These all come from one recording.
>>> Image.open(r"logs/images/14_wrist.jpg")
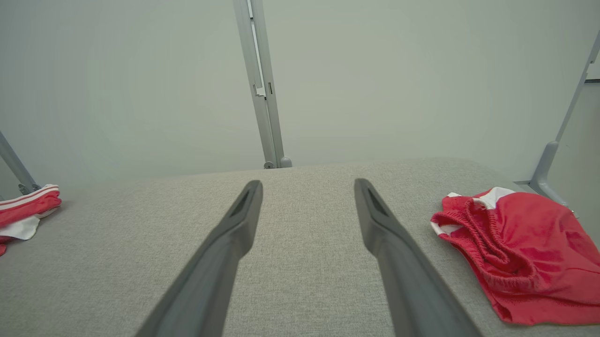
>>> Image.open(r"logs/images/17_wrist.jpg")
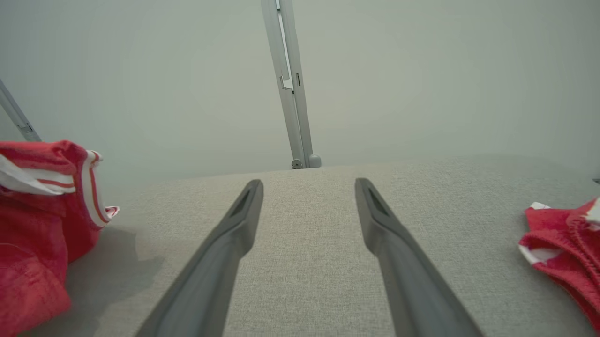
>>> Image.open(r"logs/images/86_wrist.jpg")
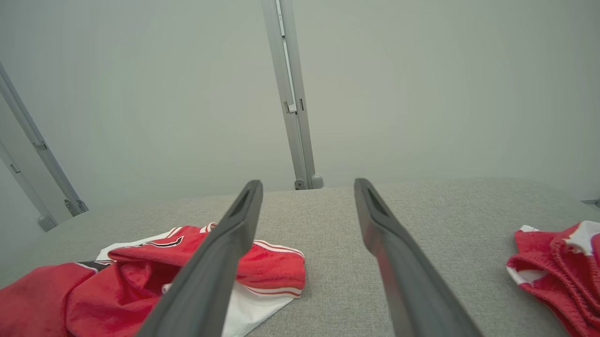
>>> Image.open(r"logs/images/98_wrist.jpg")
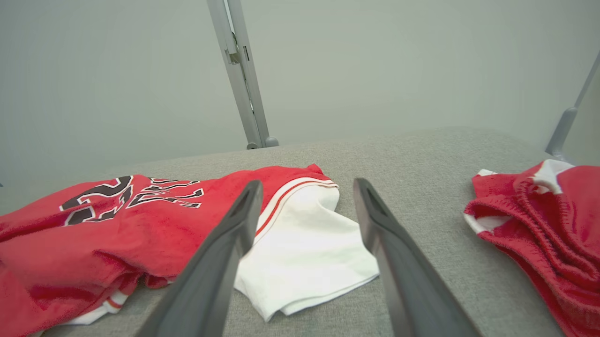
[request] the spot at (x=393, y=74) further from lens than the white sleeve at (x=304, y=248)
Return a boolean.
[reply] true
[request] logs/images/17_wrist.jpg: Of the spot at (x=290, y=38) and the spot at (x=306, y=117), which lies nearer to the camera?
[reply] the spot at (x=290, y=38)
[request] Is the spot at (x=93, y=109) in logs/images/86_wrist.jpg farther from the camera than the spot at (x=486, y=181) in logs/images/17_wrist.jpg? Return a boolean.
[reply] true
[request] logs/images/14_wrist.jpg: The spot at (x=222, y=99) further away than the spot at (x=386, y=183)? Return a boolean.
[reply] true
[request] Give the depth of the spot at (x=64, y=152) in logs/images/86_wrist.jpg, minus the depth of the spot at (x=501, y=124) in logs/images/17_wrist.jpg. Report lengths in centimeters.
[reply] 23.1 centimeters
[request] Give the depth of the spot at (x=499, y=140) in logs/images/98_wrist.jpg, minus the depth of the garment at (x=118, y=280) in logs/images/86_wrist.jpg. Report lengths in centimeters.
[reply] 12.0 centimeters
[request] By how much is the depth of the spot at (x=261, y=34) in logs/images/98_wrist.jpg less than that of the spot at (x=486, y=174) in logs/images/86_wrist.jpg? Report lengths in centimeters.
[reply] 12.5 centimeters
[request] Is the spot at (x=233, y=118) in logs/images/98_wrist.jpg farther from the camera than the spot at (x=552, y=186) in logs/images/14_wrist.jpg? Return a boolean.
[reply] false
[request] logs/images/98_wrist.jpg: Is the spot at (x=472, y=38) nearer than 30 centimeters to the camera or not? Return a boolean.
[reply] false
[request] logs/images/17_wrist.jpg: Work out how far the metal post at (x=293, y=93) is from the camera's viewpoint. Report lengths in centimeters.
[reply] approx. 67.3 centimeters
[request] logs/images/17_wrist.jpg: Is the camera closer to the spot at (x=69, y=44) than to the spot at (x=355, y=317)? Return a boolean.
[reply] false
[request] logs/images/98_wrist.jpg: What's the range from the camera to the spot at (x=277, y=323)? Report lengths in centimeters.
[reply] approx. 15.8 centimeters
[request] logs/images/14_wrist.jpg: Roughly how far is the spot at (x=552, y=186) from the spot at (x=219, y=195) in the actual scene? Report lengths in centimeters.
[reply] approx. 110.4 centimeters
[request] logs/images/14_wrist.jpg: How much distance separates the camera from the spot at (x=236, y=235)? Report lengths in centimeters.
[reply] approx. 8.0 centimeters
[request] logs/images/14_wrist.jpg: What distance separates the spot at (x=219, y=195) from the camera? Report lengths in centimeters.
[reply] approx. 41.3 centimeters
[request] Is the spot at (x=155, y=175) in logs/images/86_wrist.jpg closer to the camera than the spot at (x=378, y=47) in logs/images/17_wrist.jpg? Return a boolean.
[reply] false
